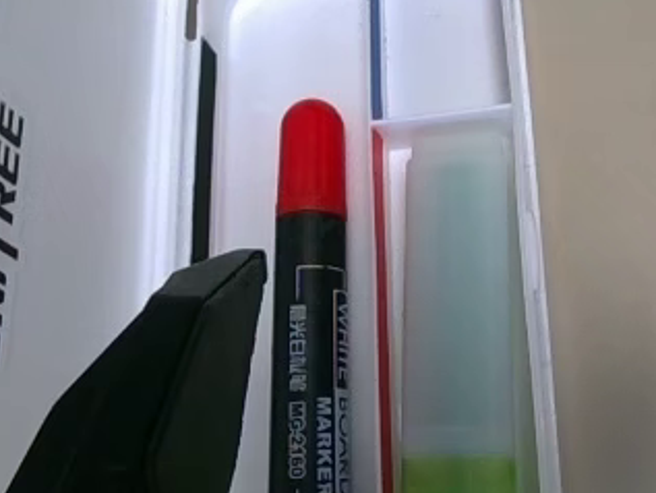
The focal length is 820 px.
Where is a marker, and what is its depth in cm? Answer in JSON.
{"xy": [309, 357], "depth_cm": 18.7}
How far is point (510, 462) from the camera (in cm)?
17.8
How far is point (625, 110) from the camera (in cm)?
20.7
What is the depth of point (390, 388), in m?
0.192
